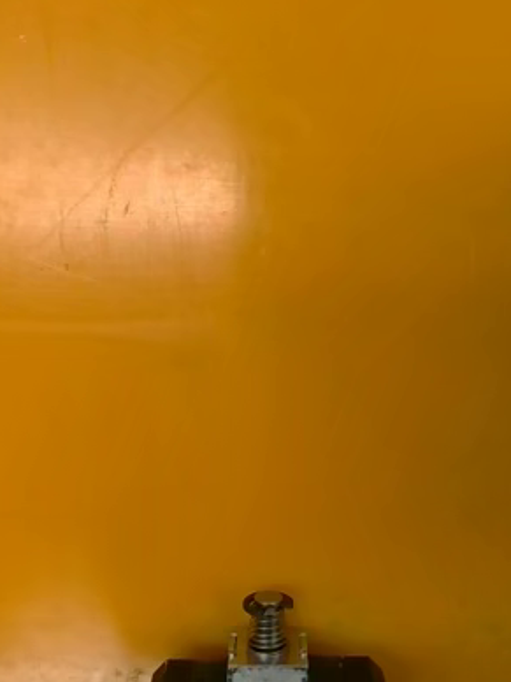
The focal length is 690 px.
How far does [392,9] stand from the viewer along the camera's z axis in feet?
0.290

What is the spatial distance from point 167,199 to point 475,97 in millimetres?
42

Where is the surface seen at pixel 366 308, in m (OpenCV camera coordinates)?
(0.015, -0.004, 0.093)

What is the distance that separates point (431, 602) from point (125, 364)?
0.056m

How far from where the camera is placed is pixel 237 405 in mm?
97

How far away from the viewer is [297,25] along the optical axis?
3.53 inches

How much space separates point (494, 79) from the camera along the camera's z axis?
0.290ft

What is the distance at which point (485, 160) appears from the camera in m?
0.090

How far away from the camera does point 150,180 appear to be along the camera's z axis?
0.094m

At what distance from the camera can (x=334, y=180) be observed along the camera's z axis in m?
0.092

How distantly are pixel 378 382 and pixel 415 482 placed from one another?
1.5 cm

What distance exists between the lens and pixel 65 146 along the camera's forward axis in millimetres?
94

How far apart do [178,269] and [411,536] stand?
0.164 feet

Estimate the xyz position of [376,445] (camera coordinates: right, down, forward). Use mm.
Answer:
(17, 15, 96)

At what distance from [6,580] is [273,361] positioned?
0.052 m

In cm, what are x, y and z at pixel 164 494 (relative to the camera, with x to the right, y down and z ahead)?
(-1.3, 2.2, 9.9)

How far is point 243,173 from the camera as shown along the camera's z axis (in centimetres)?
9.3
